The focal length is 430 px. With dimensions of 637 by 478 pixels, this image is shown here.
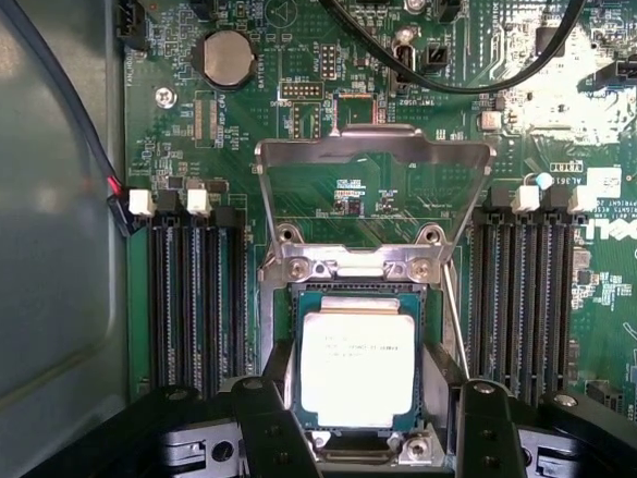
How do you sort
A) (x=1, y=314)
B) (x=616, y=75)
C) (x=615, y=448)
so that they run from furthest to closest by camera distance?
(x=616, y=75) → (x=1, y=314) → (x=615, y=448)

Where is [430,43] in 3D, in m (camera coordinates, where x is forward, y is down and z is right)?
(0.162, -0.075, 0.043)

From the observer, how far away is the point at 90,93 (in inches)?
5.88

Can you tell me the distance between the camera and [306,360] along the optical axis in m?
0.163

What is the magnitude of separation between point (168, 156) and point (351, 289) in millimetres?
88

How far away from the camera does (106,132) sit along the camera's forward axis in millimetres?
159

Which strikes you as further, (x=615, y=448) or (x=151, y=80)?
(x=151, y=80)

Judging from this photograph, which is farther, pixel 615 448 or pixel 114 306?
pixel 114 306

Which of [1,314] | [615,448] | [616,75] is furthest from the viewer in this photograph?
[616,75]

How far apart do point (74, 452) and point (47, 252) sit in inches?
2.73

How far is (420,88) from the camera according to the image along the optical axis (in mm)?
164

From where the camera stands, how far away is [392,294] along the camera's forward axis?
16.2 cm

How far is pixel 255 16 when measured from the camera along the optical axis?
163 millimetres

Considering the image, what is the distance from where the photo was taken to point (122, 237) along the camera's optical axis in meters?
0.167

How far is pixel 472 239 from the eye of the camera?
16.6 cm

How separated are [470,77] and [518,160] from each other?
1.46 inches

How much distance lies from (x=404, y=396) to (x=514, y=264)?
6.6 centimetres

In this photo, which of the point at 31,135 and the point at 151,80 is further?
the point at 151,80

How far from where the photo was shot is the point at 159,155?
168 mm

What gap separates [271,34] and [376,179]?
69 millimetres

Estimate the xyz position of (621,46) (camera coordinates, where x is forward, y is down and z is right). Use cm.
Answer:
(16.1, -7.4, 11.7)

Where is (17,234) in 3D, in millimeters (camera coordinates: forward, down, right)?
(115, -1, -80)

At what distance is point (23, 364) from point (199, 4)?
13.0cm
